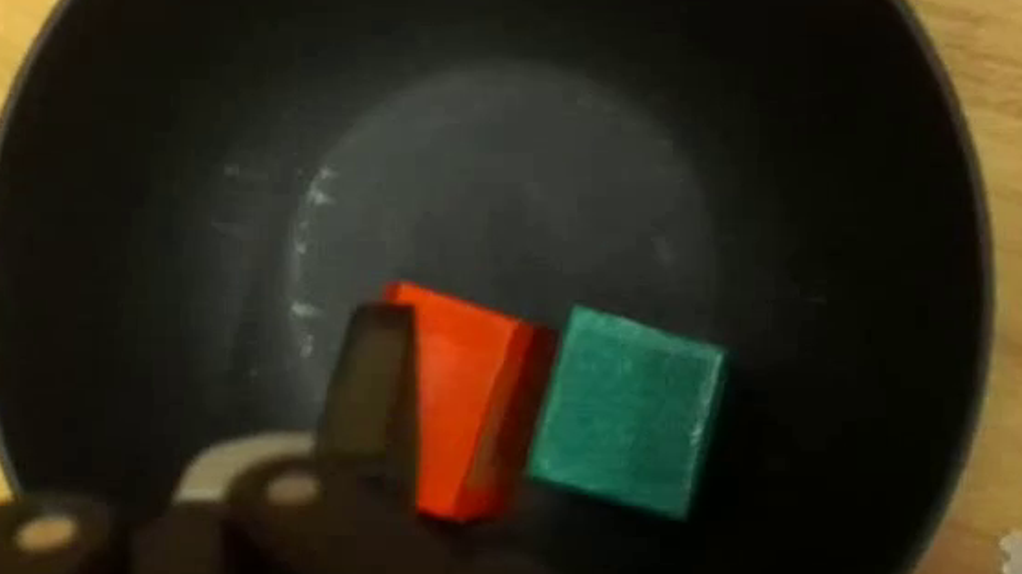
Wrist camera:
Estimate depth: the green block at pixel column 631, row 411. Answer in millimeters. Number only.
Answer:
261
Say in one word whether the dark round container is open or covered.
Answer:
Open
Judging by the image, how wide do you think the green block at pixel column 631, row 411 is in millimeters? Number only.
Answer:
33
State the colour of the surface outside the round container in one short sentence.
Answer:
The surface is a light wood brown.
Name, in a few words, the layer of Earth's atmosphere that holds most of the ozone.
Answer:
The stratosphere
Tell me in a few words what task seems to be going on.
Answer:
Gripping a block in a bowl
